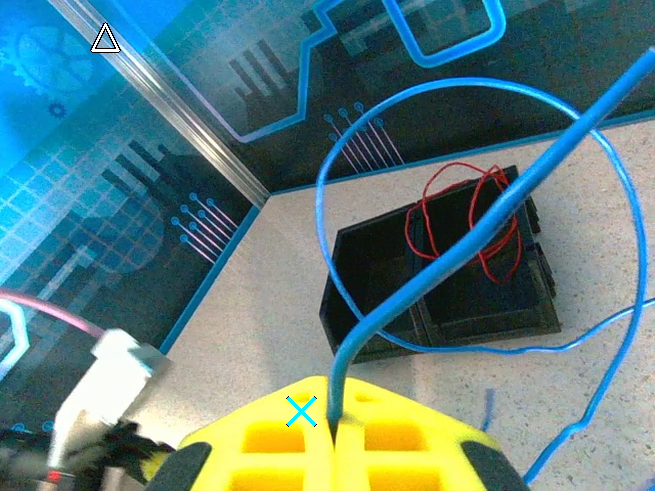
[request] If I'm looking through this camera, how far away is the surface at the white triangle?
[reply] approximately 77.5cm
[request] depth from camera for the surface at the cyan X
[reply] approximately 7.4cm
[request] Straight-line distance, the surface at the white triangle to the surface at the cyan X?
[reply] approximately 93.6cm
